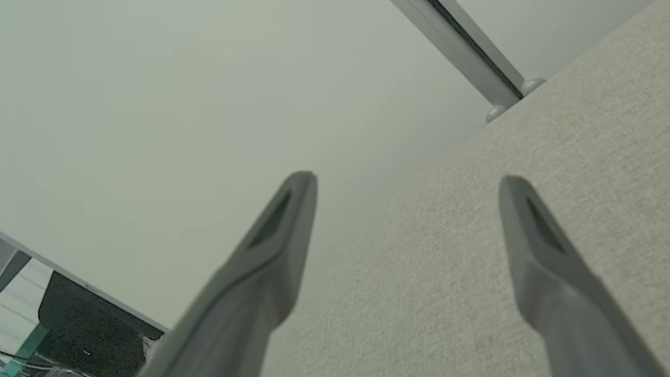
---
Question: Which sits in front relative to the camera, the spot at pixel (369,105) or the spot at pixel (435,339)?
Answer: the spot at pixel (435,339)

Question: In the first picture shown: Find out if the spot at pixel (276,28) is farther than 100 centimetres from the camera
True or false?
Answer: false

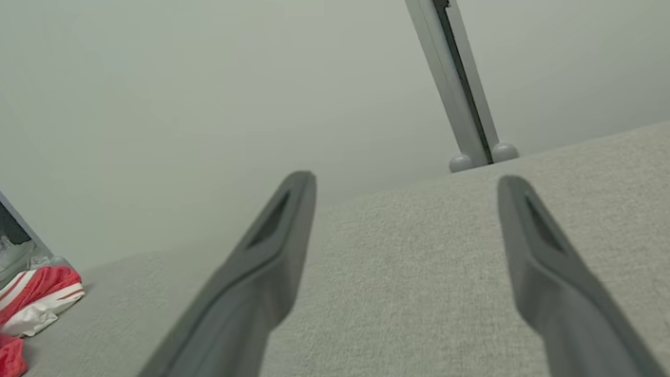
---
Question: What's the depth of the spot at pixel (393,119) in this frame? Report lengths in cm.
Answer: ~71.0 centimetres

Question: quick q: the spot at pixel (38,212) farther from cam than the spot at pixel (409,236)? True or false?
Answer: true

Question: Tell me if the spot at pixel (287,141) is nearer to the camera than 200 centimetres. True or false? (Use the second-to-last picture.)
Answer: true

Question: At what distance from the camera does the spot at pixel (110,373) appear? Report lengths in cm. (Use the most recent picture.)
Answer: ~38.6 centimetres

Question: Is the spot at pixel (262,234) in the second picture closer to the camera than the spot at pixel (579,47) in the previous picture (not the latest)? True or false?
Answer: true

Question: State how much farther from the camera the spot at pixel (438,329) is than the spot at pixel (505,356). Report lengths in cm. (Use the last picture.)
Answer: ~3.5 centimetres

